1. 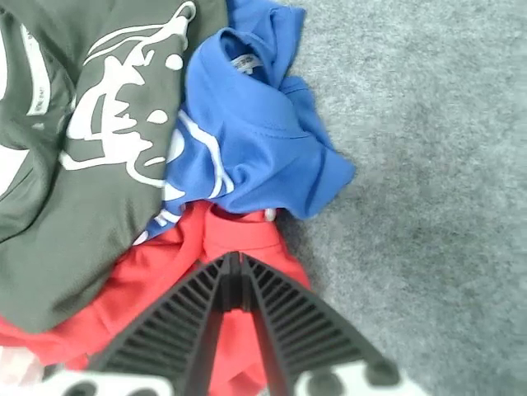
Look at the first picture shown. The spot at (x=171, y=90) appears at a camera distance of 9.2 inches.
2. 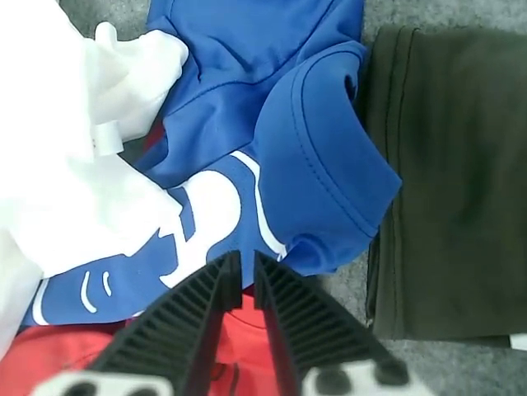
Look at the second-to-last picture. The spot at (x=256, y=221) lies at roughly 8.2 inches from the camera.
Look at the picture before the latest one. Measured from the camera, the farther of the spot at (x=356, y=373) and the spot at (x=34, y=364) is the spot at (x=34, y=364).
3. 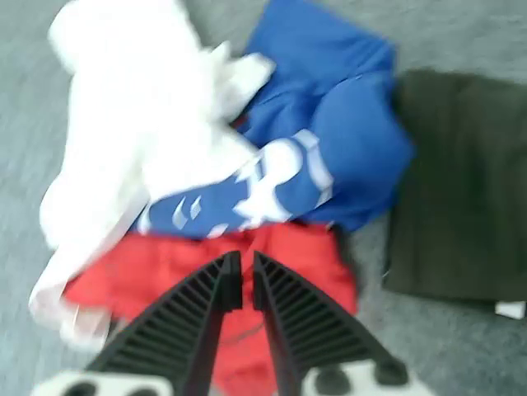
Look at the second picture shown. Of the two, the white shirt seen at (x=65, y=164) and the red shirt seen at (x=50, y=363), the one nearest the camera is the white shirt.
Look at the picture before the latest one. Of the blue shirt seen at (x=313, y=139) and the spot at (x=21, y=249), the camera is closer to the blue shirt seen at (x=313, y=139).
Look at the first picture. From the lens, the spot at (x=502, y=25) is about 9.8 inches away.
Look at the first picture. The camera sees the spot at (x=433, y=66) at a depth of 9.9 inches.
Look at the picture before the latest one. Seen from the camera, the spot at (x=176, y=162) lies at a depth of 7.0 inches.
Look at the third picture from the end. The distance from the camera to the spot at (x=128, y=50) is 9.6 inches.
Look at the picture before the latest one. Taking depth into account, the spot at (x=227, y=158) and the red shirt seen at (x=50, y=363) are 4.9 inches apart.
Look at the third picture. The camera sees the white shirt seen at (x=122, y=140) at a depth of 9.3 inches.
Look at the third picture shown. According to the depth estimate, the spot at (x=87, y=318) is 10.6 inches from the camera.
